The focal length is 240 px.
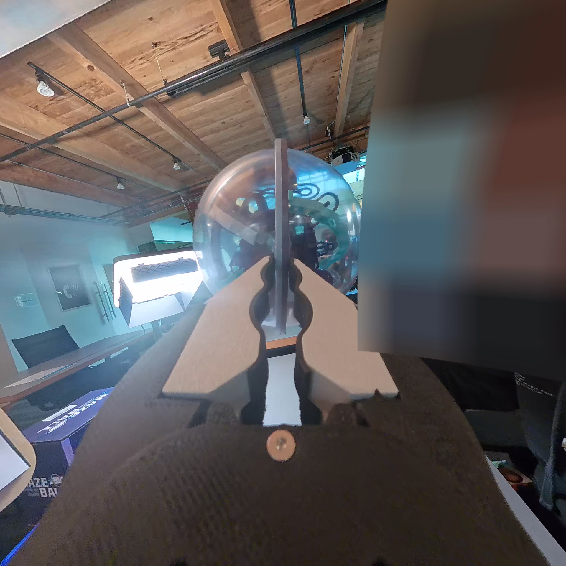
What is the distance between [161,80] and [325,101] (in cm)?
247.5

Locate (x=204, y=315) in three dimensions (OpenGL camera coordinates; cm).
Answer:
(-3.0, -1.2, -9.0)

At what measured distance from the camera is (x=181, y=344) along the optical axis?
78 mm

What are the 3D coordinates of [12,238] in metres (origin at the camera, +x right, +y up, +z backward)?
(-4.327, 0.715, -3.799)

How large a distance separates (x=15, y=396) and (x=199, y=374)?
186.5 centimetres

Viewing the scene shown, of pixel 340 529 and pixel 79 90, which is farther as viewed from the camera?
pixel 79 90

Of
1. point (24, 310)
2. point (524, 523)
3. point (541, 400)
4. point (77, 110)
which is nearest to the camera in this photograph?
point (524, 523)

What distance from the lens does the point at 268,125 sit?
12.135 feet

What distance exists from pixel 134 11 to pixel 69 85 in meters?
1.170

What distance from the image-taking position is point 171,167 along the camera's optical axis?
4.801m

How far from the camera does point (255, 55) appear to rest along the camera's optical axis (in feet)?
7.376

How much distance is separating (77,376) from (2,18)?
208.0cm

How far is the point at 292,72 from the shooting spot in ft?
10.273

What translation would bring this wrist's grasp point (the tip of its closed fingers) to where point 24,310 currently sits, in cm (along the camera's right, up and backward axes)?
(-408.9, -45.1, -360.5)

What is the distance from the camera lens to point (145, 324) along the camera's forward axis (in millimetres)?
4327

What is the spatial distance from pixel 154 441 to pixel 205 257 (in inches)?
5.03

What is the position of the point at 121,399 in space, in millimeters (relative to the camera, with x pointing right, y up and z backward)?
(-43, -30, -62)

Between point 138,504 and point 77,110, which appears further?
point 77,110

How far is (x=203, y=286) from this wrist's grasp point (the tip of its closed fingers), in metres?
0.697

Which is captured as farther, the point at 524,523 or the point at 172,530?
the point at 524,523

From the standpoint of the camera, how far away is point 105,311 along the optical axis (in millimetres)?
4863

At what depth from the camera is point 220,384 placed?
66 millimetres

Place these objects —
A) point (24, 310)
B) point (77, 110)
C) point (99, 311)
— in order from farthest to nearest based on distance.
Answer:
point (99, 311), point (24, 310), point (77, 110)

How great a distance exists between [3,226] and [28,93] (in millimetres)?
2347

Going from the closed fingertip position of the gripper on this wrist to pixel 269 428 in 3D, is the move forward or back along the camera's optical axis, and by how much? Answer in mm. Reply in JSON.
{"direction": "back", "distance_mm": 100}

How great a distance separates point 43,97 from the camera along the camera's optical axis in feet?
8.588

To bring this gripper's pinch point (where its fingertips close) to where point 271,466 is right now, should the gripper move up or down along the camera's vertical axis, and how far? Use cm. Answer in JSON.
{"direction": "down", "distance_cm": 5.1}
